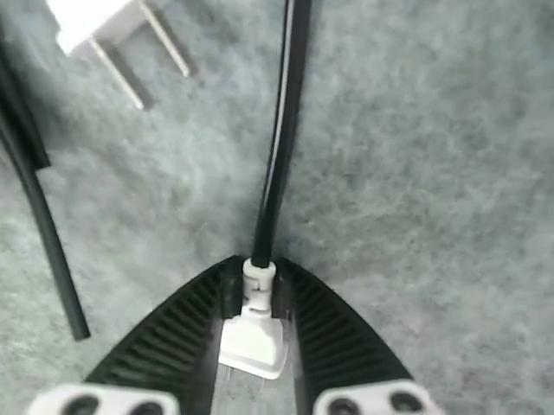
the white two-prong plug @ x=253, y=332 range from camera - 0.129m
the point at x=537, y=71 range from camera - 0.092m
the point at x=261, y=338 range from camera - 0.130m
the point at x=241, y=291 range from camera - 0.119m
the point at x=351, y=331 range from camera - 0.096m
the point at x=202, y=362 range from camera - 0.088m
